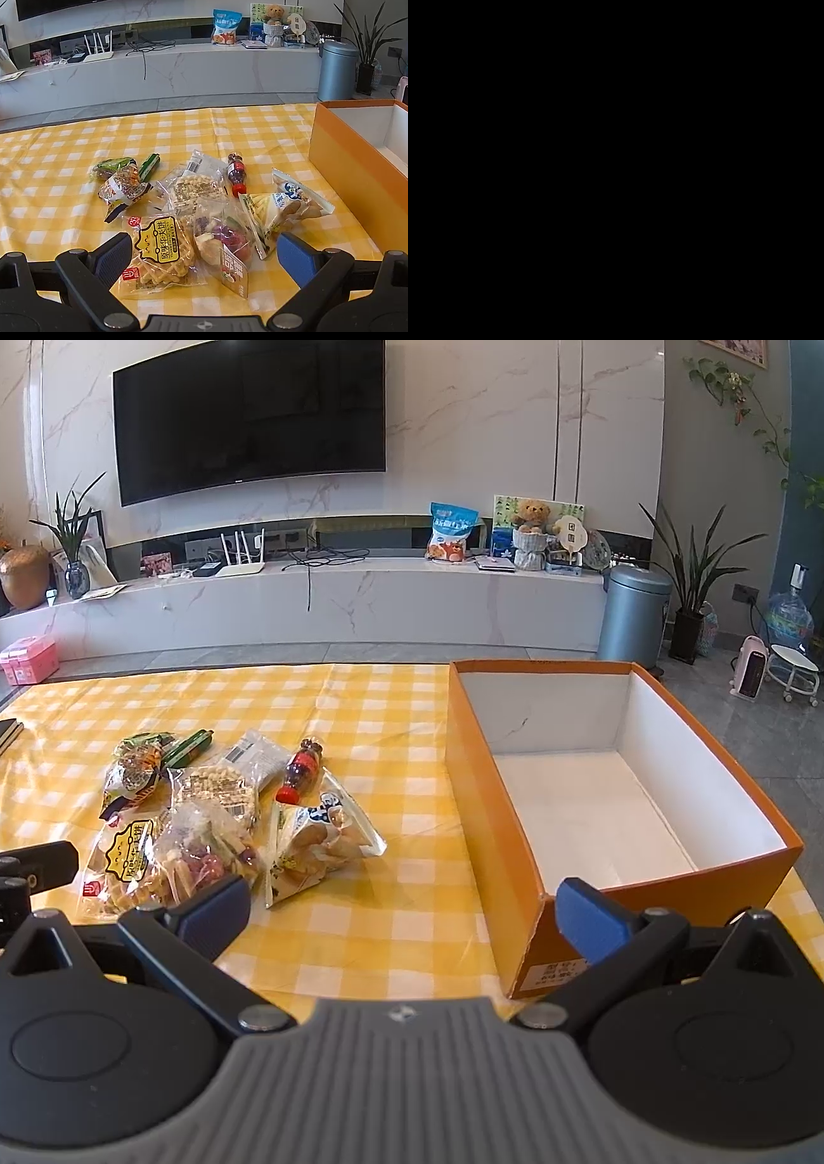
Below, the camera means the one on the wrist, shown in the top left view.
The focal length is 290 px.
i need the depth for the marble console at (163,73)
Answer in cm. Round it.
171 cm from the camera.
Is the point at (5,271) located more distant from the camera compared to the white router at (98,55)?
No.
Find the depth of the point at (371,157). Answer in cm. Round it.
Depth: 34 cm.
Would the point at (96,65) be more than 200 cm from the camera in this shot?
No.
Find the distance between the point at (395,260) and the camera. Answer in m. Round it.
I'd say 0.08 m.
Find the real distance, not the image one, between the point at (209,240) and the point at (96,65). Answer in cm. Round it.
I get 166 cm.
